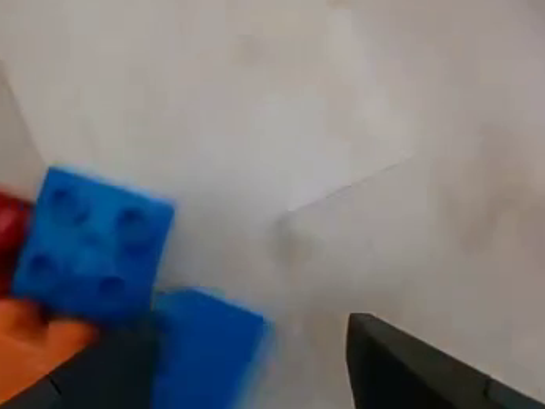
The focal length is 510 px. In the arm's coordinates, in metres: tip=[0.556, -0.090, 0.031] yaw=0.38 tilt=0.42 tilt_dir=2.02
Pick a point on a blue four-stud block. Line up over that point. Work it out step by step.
Blue four-stud block: at (95, 243)
Going straight down, the gripper lands at: (250, 328)
Gap right in the image ≈ -0.036 m
Gap up in the image ≈ 0.020 m
Image right, in the arm's axes = (cos(yaw), sin(yaw)) = (cos(0.38), sin(0.38)) = (0.929, 0.371)
Image up, in the arm's axes = (-sin(yaw), cos(yaw)) = (-0.371, 0.929)
Move = gap right * image right + gap up * image up = -0.036 * (0.929, 0.371) + 0.020 * (-0.371, 0.929) = (-0.041, 0.005) m
Goal = tip + move = (0.556, -0.090) + (-0.041, 0.005) = (0.515, -0.085) m
Length of the move = sqrt((-0.041)^2 + 0.005^2) = 0.041 m
Already lined up (within 0.02 m)? 0.041 >= 0.02, so no
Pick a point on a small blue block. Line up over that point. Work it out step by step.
Small blue block: at (203, 372)
Going straight down, the gripper lands at: (250, 328)
Gap right in the image ≈ -0.010 m
Gap up in the image ≈ -0.009 m
Image right, in the arm's axes = (cos(yaw), sin(yaw)) = (cos(0.38), sin(0.38)) = (0.929, 0.371)
Image up, in the arm's axes = (-sin(yaw), cos(yaw)) = (-0.371, 0.929)
Move = gap right * image right + gap up * image up = -0.010 * (0.929, 0.371) + (-0.009) * (-0.371, 0.929) = (-0.006, -0.012) m
Goal = tip + move = (0.556, -0.090) + (-0.006, -0.012) = (0.550, -0.102) m
Length of the move = sqrt((-0.006)^2 + (-0.012)^2) = 0.013 m
Already lined up (within 0.02 m)? 0.013 < 0.02, so yes
